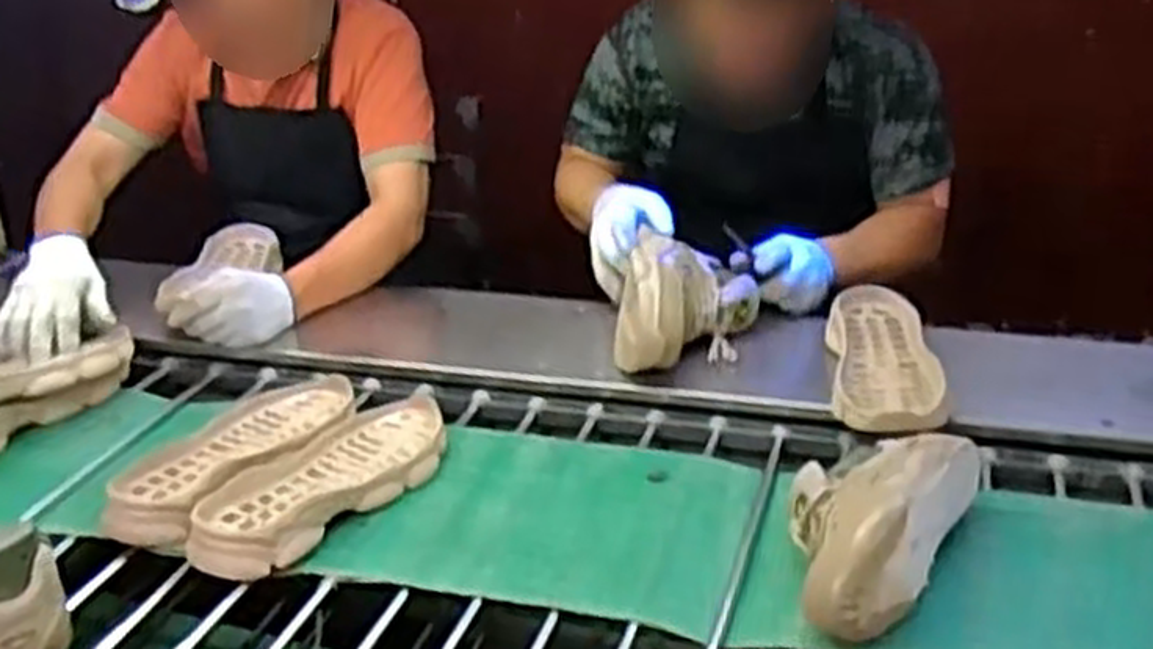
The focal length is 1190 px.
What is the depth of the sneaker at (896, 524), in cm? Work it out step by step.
Edge pixels: (880, 440), (880, 635)
Actual span across the line of sight ≈ 17.2 cm
Apparent span = 635 - 440 = 195 px
Depth = focal length × actual span / apparent span = 1190 × 17.2 / 195 = 105.0 cm
